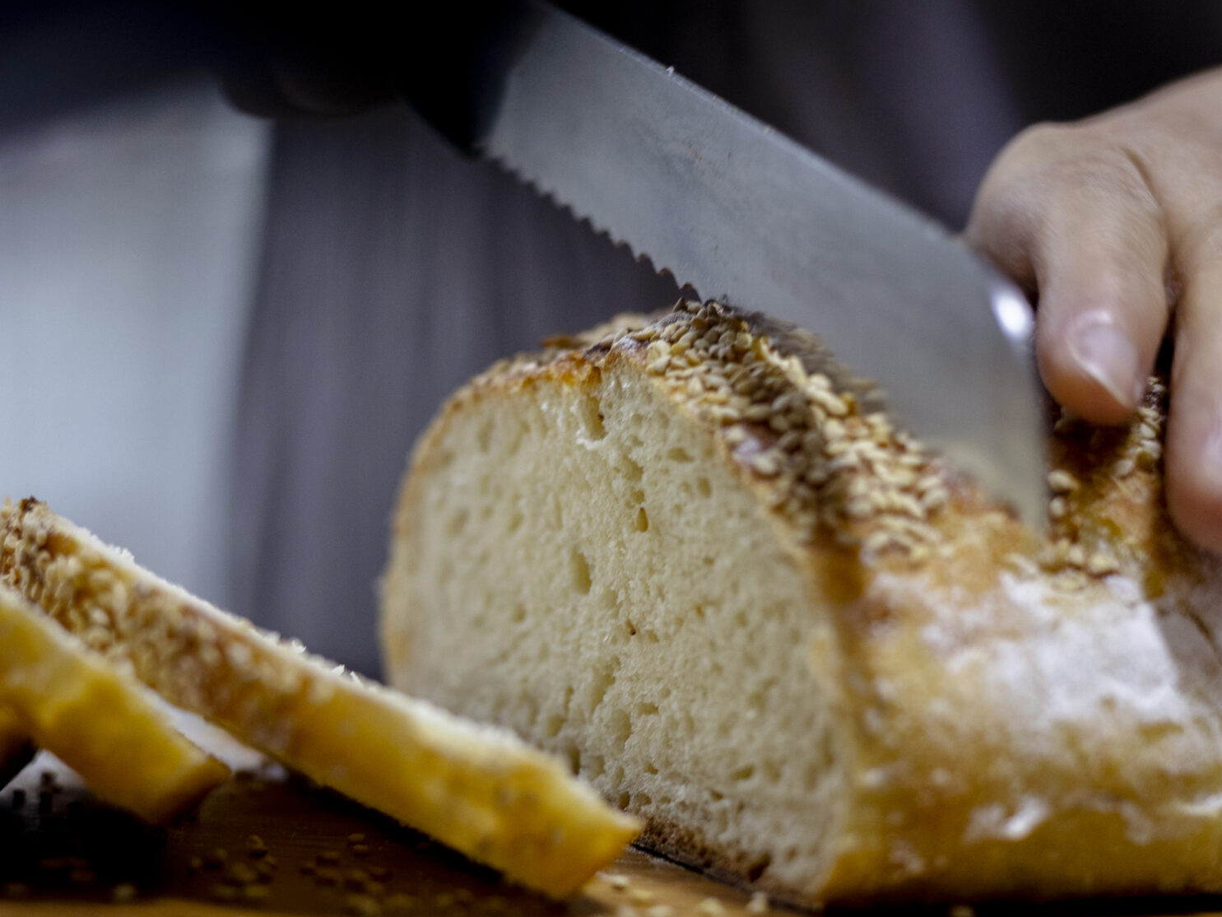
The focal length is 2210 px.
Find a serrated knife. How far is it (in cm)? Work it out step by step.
Pixel: (768, 233)
Edge pixels: (486, 43), (1043, 418)
Size in pixels = sqrt((1043 - 486)^2 + (418 - 43)^2) = 671 px
Actual size ≈ 12.0 cm
Distance = focal length * actual size / size in pixels = 2210 * 12.0 / 671 = 39.5 cm
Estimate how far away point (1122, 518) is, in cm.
38.8
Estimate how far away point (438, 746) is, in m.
0.355
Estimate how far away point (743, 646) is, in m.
0.393
